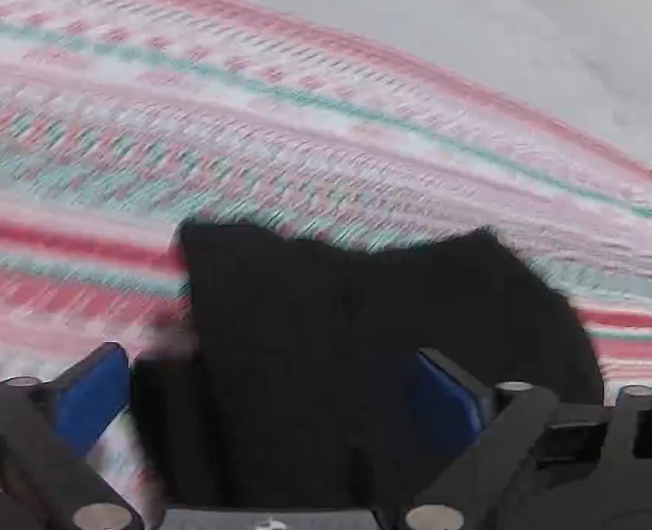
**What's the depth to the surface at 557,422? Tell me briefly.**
Seen from the camera, the surface at 557,422 lies at a depth of 9.2 centimetres.

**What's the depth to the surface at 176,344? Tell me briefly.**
Seen from the camera, the surface at 176,344 lies at a depth of 20.9 centimetres.

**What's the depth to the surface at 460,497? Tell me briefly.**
Seen from the camera, the surface at 460,497 lies at a depth of 6.8 centimetres.

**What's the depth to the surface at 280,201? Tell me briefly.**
Seen from the camera, the surface at 280,201 lies at a depth of 29.4 centimetres.

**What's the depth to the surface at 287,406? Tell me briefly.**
Seen from the camera, the surface at 287,406 lies at a depth of 18.8 centimetres.

